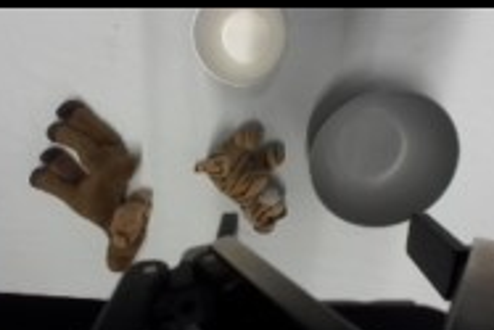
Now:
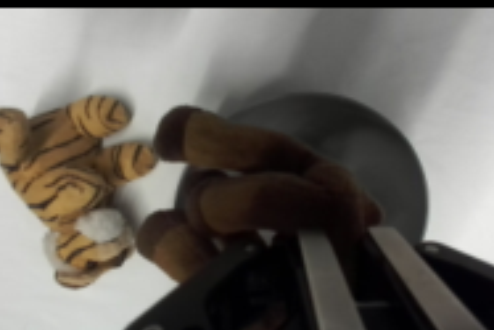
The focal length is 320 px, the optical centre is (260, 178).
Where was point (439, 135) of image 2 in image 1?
[458, 81]
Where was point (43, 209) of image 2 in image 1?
[243, 196]
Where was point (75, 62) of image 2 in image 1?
[225, 113]
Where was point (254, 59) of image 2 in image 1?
[324, 76]
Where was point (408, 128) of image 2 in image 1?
[434, 83]
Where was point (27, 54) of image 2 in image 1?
[200, 117]
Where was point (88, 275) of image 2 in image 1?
[270, 225]
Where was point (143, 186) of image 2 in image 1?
[278, 170]
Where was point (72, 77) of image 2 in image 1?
[225, 122]
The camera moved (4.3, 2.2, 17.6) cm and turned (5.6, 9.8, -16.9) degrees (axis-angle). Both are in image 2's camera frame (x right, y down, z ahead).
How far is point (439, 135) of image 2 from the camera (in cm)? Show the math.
Same point in image 1: (458, 81)
Lens distortion: small
Corrected for the turn = (458, 81) rotated by (-5.6, -9.8, 16.9) degrees = (400, 168)
Parallax in x = 400 - 439 = -39 px
Pixels from centre = 400 - 260 = 140 px
Depth = (focal length × move right - pixels from centre × move ahead) / parallax = (320 × 4.3 - 140 × 17.6) / (-39) = (1376 - 2464) / (-39) = -1088 / (-39) = 27.9 cm
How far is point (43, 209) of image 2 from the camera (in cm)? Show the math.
Same point in image 1: (243, 196)
Lens distortion: small
Corrected for the turn = (243, 196) rotated by (-5.6, -9.8, 16.9) degrees = (178, 214)
Parallax in x = 178 - 43 = 135 px
Pixels from centre = 178 - 260 = -82 px
Depth = (focal length × move right - pixels from centre × move ahead) / parallax = (320 × 4.3 - (-82) × 17.6) / 135 = (1376 - (-1443.2)) / 135 = 2819.2 / 135 = 20.9 cm
